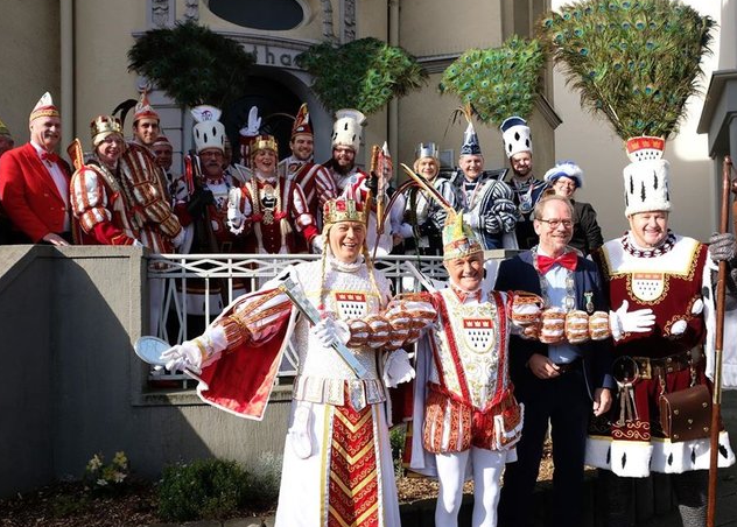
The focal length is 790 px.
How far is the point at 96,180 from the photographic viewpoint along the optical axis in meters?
5.42

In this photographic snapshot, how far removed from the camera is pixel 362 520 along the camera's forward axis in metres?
3.69

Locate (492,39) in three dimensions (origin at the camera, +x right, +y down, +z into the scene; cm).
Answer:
(219, -396, 1403)

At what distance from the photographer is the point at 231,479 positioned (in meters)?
4.55

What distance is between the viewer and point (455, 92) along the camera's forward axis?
9.08m

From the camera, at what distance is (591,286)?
4193 millimetres

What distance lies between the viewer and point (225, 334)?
3.63 metres

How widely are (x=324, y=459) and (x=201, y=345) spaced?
30.5 inches

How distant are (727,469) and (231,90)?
6.18m

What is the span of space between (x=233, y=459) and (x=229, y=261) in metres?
1.33

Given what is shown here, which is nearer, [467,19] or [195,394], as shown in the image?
[195,394]

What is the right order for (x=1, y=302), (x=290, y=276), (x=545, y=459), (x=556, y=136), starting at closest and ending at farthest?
(x=290, y=276) → (x=1, y=302) → (x=545, y=459) → (x=556, y=136)

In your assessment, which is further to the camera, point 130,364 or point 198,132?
point 198,132

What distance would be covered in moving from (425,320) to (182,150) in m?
8.16

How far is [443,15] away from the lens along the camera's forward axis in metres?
14.1

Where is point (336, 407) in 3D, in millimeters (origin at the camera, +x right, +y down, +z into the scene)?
(-149, 672, 3700)

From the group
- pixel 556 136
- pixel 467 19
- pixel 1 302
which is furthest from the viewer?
pixel 556 136

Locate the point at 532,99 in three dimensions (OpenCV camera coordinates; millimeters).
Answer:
(1769, -1769, 8572)

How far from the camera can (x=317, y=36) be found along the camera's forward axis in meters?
12.0

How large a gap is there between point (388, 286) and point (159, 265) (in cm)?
203

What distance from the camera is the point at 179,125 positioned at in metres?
11.1

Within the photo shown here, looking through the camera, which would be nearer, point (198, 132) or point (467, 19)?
point (198, 132)

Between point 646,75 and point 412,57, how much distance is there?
2.72 metres
